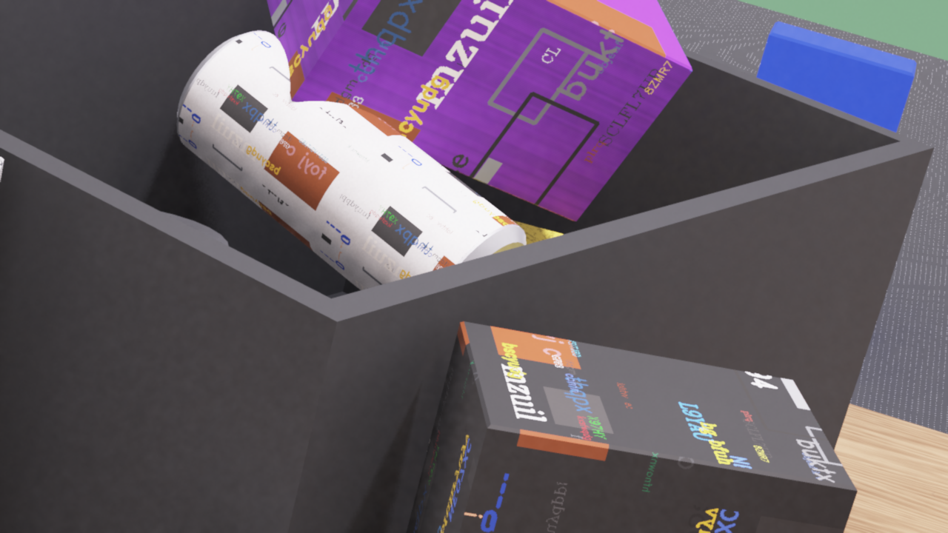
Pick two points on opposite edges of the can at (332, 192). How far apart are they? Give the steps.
Actual size ≈ 5.2 cm
Edge pixels: (297, 238), (387, 123)
Size in pixels = √((387 - 297)² + (238 - 123)²) = 146 px
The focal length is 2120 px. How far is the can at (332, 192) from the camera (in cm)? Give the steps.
Distance from the camera = focal length × actual size / size in pixels = 2120 × 5.2 / 146 = 75.5 cm
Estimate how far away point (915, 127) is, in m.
4.415
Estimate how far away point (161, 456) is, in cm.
56.6
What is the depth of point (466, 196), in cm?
74.4
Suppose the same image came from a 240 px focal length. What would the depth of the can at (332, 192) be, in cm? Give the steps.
Distance from the camera = focal length × actual size / size in pixels = 240 × 5.2 / 146 = 8.5 cm
